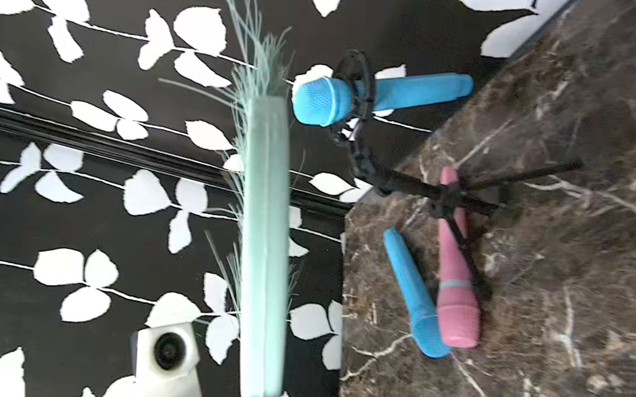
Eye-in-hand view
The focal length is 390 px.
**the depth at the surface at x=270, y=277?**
approximately 9 cm

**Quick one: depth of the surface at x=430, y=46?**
approximately 59 cm

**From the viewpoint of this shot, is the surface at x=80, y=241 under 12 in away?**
no

